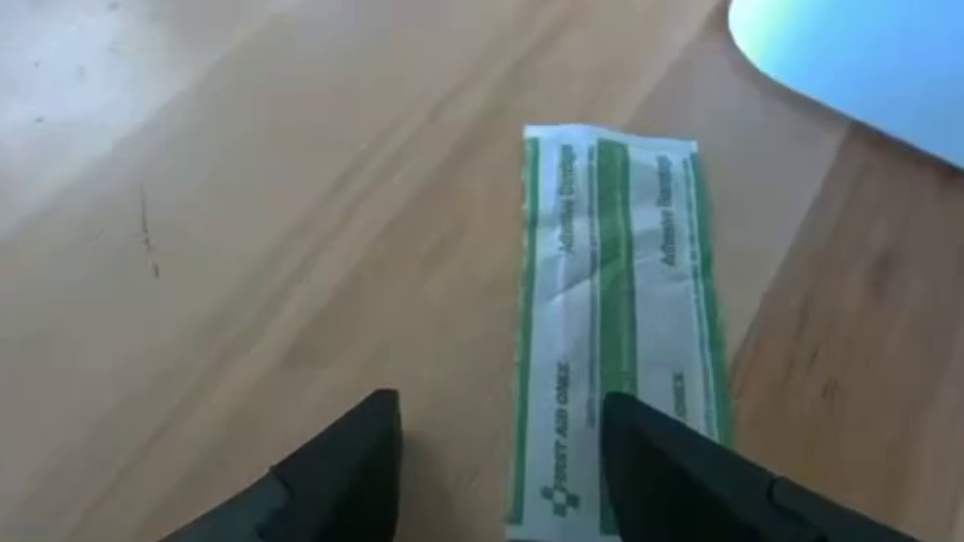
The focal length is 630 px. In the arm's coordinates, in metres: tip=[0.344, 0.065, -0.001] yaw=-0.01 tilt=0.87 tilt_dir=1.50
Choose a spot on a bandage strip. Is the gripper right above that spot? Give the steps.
Bandage strip: pixel (617, 325)
Spot straight below the gripper: (512, 430)
Gap right in the picture ≈ 0.020 m
Gap up in the picture ≈ 0.019 m
Picture right, in the arm's axes = (cos(yaw), sin(yaw)) = (cos(-0.01), sin(-0.01)) = (1.000, -0.010)
Picture up, in the arm's axes = (-sin(yaw), cos(yaw)) = (0.010, 1.000)
Move = gap right · picture right + gap up · picture up = 0.020 · (1.000, -0.010) + 0.019 · (0.010, 1.000) = (0.020, 0.019) m
New position = tip + move = (0.344, 0.065) + (0.020, 0.019) = (0.364, 0.084) m
Length of the move = √(0.020² + 0.019²) = 0.028 m
Lined up (within 0.02 m)? 0.028 ≥ 0.02, so no
